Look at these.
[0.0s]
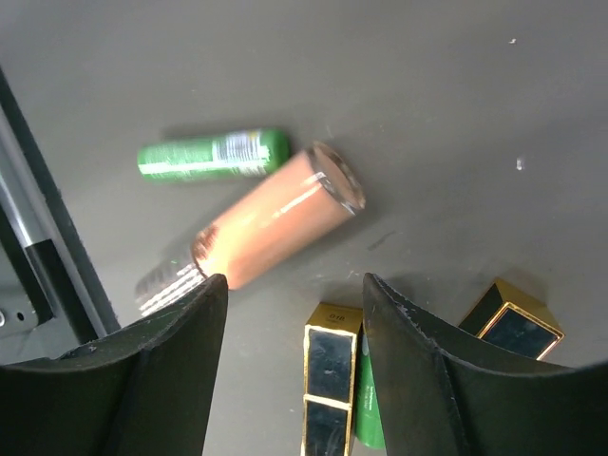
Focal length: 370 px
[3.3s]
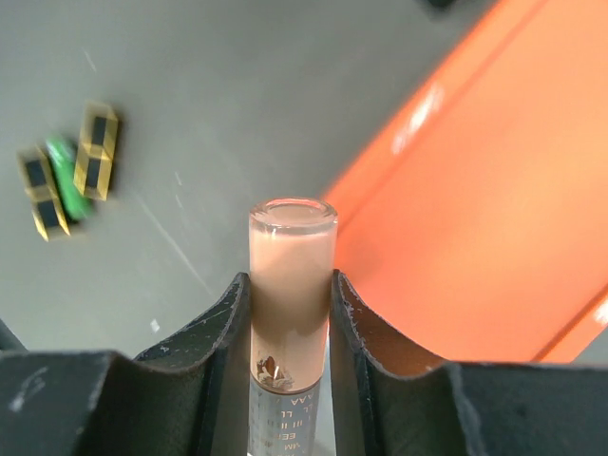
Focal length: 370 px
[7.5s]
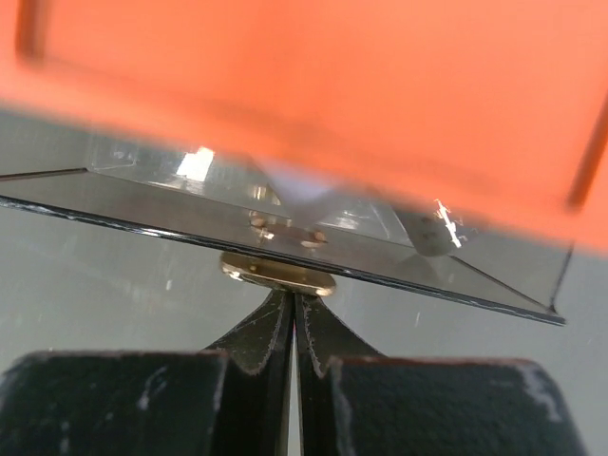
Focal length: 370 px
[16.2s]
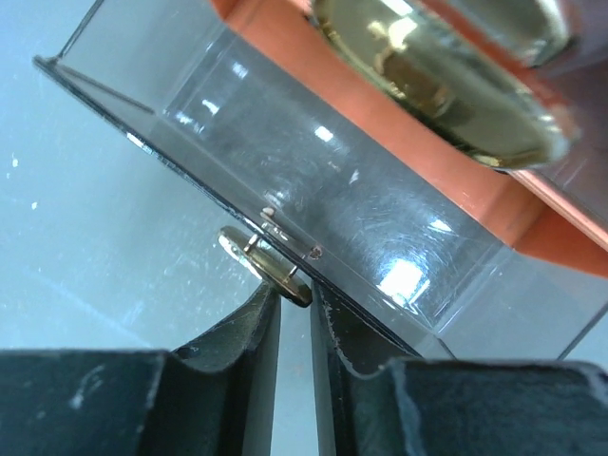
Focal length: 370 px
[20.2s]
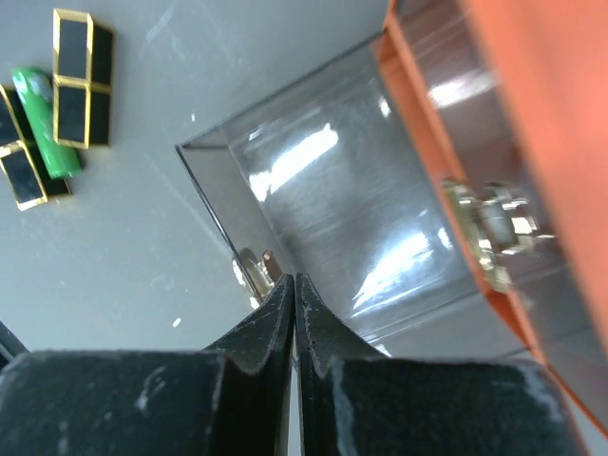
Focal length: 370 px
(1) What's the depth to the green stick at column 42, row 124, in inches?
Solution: 9.1
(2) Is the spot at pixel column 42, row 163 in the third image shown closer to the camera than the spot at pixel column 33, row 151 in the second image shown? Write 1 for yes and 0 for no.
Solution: 1
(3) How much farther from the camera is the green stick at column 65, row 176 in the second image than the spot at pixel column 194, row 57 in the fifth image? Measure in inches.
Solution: 3.7
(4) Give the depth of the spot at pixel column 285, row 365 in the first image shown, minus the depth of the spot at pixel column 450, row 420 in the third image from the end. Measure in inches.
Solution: 6.5
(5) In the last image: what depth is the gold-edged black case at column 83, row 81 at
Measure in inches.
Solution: 8.6
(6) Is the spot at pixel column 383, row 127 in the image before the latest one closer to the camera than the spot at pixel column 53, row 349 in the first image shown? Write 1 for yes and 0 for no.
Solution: 1
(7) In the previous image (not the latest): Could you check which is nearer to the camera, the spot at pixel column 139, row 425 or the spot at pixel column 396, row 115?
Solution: spot at pixel column 139, row 425
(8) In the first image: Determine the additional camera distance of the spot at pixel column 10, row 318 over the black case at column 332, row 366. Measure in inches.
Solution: 3.1
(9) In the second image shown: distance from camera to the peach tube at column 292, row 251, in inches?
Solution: 4.8
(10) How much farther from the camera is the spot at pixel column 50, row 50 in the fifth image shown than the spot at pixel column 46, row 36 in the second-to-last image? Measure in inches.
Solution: 2.8
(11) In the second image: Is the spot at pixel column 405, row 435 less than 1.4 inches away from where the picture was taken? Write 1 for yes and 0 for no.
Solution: 0
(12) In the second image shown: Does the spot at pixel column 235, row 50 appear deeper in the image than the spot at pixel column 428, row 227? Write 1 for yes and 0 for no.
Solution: 1
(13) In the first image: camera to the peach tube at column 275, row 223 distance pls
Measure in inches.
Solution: 5.7
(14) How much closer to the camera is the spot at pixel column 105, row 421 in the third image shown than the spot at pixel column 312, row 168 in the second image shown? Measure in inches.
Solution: 12.1
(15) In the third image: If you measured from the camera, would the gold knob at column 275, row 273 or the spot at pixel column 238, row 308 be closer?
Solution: gold knob at column 275, row 273
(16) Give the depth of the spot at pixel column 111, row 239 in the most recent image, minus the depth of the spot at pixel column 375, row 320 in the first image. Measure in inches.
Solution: 5.4
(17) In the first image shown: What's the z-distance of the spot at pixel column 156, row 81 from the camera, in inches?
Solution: 6.9
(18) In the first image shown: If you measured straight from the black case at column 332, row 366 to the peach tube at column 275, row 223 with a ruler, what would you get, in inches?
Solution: 2.6
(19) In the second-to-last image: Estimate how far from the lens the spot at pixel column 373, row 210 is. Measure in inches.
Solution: 6.5
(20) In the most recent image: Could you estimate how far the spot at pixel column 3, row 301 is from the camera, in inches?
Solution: 11.2
